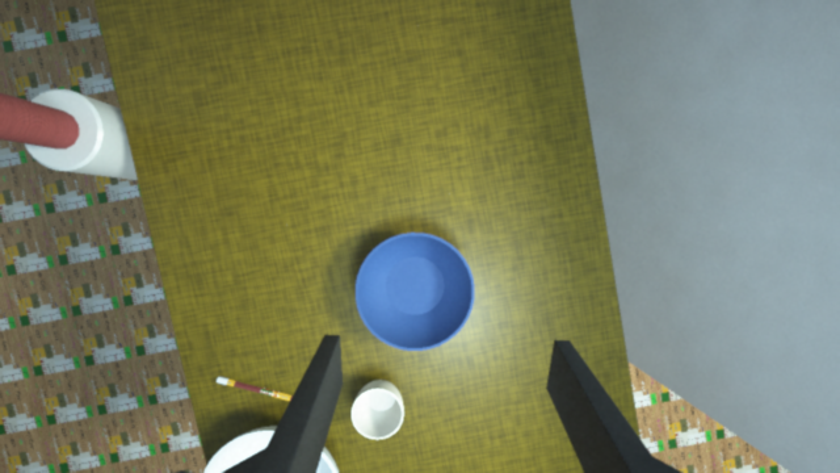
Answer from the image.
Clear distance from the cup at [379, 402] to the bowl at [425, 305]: 1.9 inches
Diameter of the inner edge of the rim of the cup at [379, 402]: 2.2 inches
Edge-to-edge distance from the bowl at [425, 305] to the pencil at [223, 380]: 5.0 inches
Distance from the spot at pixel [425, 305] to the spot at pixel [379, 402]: 5.3 inches
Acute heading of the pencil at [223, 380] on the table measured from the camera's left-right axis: 16°
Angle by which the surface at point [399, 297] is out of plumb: 89°
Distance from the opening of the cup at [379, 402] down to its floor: 1.6 inches
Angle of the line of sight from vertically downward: 4°
